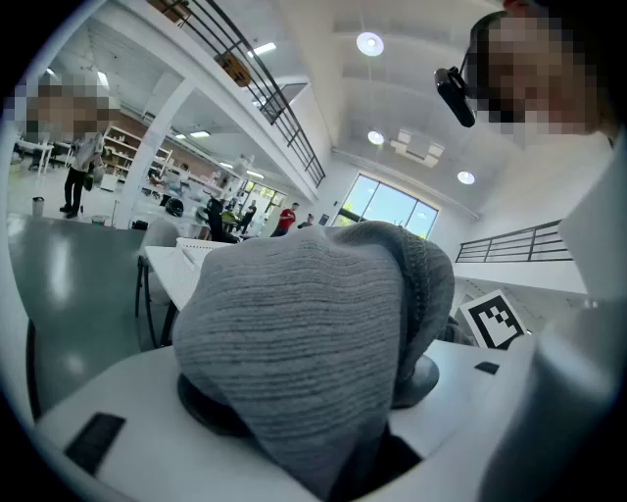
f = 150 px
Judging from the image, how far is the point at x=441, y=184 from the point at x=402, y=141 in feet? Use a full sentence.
Measured in 3D, the distance from the point at x=441, y=184 to the point at x=402, y=141 is 6.8 feet.

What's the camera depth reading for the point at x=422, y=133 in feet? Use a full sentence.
The estimated depth of the point at x=422, y=133 from the camera is 9.4 feet.

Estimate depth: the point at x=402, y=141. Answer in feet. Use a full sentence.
In this image, the depth of the point at x=402, y=141 is roughly 11.8 feet.

